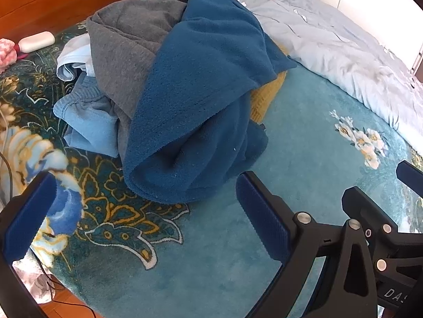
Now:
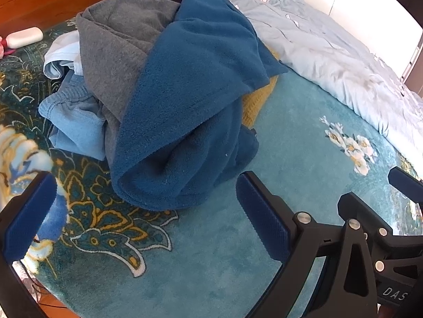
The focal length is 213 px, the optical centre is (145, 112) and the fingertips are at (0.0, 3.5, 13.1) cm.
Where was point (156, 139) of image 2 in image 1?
[165, 134]
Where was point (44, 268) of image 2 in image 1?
[59, 262]
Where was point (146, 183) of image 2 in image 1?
[157, 177]
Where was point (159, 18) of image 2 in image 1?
[166, 19]
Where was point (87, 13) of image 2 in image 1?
[97, 17]
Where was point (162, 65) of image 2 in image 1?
[170, 64]
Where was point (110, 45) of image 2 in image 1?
[119, 47]
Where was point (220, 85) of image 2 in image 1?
[226, 81]
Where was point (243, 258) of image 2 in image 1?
[253, 251]
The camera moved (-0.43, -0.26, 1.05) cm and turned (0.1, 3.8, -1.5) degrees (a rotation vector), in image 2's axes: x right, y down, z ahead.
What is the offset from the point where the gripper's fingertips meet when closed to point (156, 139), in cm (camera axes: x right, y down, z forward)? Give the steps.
In image 1: (165, 134)
Lens distortion: small
Without the rotation = (165, 134) rotated by (-0.1, -3.8, 1.5) degrees = (150, 135)
Disparity in x = 150 - 156 = -6 px, too small to triangulate
Estimated depth: about 17.5 cm
Right of the camera = (x - centre x) * depth / focal length = (156 - 145) * 17.5 / 213 = 0.9 cm
Down from the camera = (y - centre y) * depth / focal length = (139 - 112) * 17.5 / 213 = 2.2 cm
From the fingertips = (right, down, depth) - fingertips = (0.9, 2.2, 17.5) - (0.0, 3.5, 13.1) = (0.9, -1.3, 4.4) cm
Between the fingers? no
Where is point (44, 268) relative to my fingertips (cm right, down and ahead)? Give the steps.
In image 1: (59, 262)
Lens distortion: too large to triangulate
Estimated depth: about 17.4 cm
Right of the camera: about -11.5 cm
Down from the camera: about 17.8 cm
From the fingertips = (right, down, depth) - fingertips = (-11.5, 17.8, 17.4) - (0.0, 3.5, 13.1) = (-11.5, 14.3, 4.3) cm
Between the fingers? no
